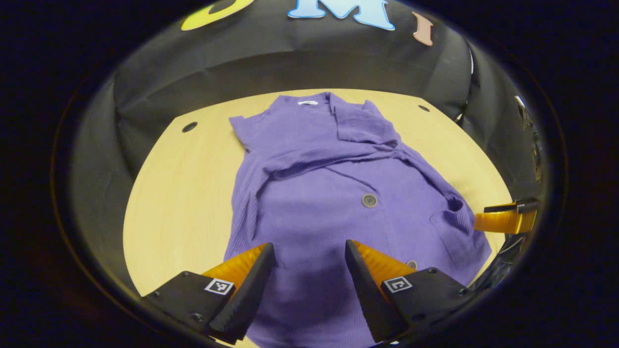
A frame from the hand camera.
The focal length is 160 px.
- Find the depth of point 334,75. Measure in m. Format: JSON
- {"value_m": 0.484}
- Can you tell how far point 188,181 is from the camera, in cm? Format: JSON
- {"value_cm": 23.1}
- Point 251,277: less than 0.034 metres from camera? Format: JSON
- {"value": false}
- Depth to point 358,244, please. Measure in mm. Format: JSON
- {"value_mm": 128}
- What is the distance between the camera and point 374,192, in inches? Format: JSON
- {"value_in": 8.2}
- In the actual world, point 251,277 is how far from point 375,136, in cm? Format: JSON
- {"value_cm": 30.0}
